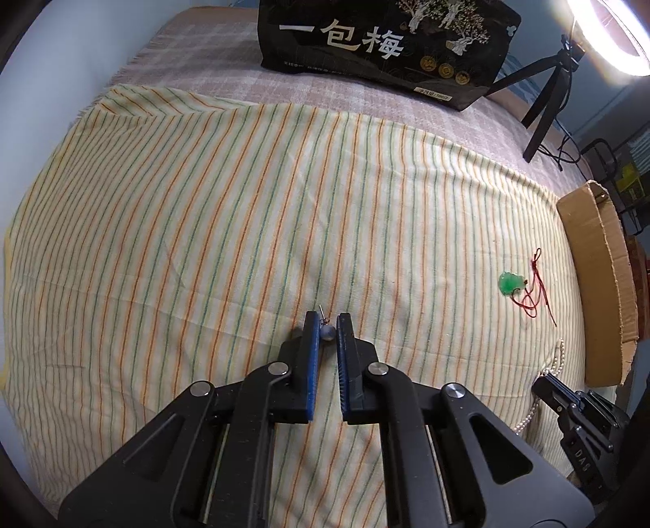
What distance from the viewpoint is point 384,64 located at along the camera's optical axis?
18.0 centimetres

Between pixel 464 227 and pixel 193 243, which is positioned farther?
pixel 464 227

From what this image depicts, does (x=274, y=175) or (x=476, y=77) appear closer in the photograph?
(x=274, y=175)

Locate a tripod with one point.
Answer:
[544,101]

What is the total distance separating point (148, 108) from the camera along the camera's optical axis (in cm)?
14.4

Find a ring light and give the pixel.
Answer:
[609,32]

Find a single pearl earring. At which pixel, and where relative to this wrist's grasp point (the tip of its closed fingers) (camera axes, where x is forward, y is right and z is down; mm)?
[327, 332], offset (-10, 1, 3)

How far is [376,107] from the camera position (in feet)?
0.62

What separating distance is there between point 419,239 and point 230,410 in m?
0.14

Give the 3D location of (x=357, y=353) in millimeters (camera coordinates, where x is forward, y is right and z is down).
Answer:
(87, 12, 36)

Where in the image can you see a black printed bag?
[386,41]

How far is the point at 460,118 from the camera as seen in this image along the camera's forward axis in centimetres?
22.0

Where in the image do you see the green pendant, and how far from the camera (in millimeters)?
[509,284], 160 millimeters

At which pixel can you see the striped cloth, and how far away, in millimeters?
(202,243), 126 millimeters

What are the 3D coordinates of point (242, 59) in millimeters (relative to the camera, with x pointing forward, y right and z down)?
(187, -85, -201)

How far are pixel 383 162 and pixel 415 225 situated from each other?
0.05 m

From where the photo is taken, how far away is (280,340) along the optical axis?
0.12m

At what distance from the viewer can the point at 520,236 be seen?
178mm

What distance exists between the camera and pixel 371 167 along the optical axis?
163 mm

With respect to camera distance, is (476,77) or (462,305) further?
(476,77)

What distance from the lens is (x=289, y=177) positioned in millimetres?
148

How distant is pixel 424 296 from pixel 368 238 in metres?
0.05

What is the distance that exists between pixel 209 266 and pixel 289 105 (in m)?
0.13
